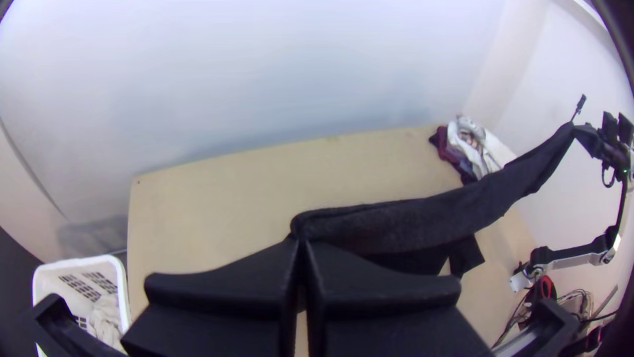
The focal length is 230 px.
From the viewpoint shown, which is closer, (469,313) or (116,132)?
(469,313)

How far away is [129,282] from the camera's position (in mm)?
340

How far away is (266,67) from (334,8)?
0.22 metres

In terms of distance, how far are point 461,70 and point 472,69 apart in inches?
3.96

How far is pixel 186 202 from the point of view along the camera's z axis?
486 mm

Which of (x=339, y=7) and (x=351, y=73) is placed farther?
(x=351, y=73)

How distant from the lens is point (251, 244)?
0.44m

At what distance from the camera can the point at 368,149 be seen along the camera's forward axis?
0.68m

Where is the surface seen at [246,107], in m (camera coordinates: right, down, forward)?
(-0.138, -0.189, 0.539)

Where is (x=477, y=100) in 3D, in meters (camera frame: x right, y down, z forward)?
(0.982, -0.460, 0.923)

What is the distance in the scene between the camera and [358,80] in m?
0.60

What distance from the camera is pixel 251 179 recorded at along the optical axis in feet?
1.81

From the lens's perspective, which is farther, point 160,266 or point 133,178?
point 133,178

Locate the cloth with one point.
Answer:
[410,221]

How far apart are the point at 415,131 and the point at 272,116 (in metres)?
0.56

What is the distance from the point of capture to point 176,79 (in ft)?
1.33

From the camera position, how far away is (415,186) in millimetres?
600

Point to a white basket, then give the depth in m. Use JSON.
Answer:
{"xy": [119, 264], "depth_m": 0.350}

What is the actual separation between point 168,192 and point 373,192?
0.52 meters
